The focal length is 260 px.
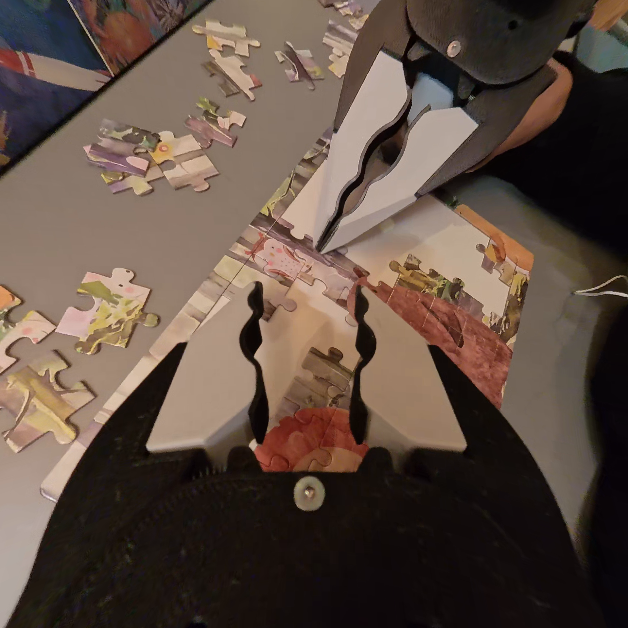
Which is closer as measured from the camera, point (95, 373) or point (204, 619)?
point (204, 619)

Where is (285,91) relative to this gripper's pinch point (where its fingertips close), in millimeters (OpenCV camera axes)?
(-23, -165, 61)

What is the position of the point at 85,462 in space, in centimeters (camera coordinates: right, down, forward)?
(-5.0, 3.3, 5.8)

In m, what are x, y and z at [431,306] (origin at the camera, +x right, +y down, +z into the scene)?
(0.088, -0.005, 0.197)

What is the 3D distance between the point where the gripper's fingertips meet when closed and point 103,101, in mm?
182

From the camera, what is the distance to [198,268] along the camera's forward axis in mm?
158

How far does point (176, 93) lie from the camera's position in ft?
0.606

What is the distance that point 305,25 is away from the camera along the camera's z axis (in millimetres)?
240

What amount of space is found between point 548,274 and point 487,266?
0.070 meters

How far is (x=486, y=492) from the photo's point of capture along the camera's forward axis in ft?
0.177

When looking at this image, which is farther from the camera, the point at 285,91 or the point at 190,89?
the point at 285,91

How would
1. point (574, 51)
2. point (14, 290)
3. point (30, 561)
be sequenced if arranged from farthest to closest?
point (574, 51)
point (14, 290)
point (30, 561)

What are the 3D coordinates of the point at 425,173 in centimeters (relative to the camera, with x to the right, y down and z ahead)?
(5.9, -7.4, 13.9)

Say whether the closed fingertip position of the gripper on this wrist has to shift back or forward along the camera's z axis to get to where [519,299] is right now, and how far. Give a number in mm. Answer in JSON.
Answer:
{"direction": "forward", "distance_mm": 70}

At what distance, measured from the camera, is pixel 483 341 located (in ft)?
0.659

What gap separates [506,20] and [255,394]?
0.603 ft

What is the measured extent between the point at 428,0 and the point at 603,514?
324mm

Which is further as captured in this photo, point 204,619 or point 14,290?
point 14,290

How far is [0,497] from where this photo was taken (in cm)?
11.1

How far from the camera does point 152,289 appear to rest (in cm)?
14.8

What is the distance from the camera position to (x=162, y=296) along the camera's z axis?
0.149 meters

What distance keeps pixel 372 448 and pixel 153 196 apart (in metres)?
0.182

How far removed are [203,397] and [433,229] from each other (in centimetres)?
21.5

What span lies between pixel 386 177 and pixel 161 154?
14.3 cm

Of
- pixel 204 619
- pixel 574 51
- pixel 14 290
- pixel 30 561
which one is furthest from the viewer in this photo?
pixel 574 51

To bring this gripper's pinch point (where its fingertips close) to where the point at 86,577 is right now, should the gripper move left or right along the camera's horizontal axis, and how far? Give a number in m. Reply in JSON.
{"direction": "left", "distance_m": 0.035}

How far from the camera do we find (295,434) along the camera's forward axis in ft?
0.486
